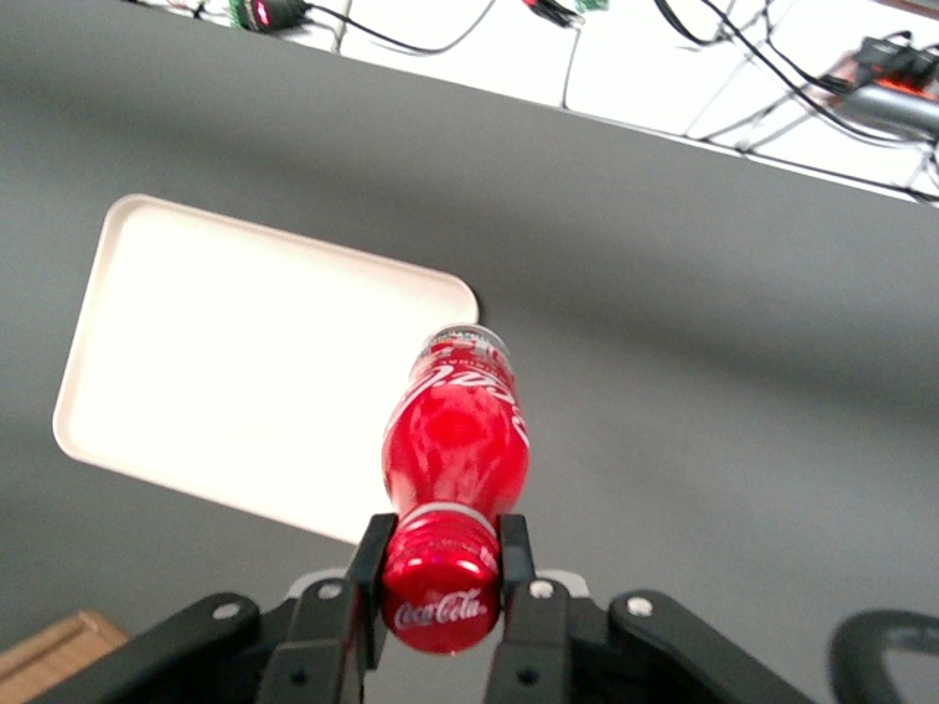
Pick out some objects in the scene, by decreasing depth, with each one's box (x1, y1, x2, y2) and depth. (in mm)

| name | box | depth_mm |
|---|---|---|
| white tray | [53, 195, 478, 543] | 543 |
| black electronic device | [823, 32, 939, 139] | 513 |
| brown wooden block | [0, 610, 128, 704] | 484 |

